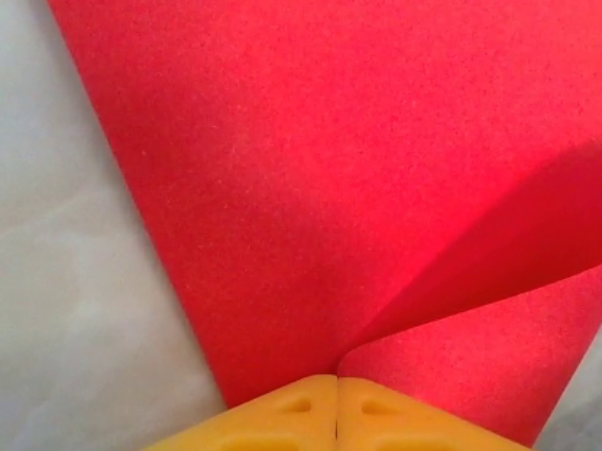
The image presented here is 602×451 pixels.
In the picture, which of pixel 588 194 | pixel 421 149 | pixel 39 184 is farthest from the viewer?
pixel 588 194

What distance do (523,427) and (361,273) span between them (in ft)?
0.20

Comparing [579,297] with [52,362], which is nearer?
[52,362]

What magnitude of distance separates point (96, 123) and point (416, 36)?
47 mm

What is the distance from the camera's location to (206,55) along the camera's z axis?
7.1 centimetres

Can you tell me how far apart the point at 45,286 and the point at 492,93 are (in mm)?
74

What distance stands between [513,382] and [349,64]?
2.93 inches

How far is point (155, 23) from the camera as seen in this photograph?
6.7 cm

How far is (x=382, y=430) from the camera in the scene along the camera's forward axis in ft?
0.24

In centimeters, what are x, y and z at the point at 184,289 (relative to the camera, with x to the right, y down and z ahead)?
(-1.6, 0.9, 7.8)

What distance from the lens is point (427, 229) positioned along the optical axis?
9.5 centimetres

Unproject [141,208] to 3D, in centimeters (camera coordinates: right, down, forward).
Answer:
(-2.0, -0.2, 7.3)

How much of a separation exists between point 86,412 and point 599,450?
0.424ft

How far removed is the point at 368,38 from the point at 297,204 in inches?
1.03

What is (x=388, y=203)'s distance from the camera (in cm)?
9.0

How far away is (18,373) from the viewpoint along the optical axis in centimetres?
7.2

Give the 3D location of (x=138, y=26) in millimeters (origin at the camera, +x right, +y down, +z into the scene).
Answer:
(-19, -23, 66)

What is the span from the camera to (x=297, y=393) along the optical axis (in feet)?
0.28

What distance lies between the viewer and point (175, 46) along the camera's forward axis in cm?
6.8

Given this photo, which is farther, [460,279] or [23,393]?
[460,279]

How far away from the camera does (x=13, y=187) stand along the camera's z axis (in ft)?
0.22

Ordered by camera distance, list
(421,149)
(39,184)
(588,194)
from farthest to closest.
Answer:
(588,194)
(421,149)
(39,184)
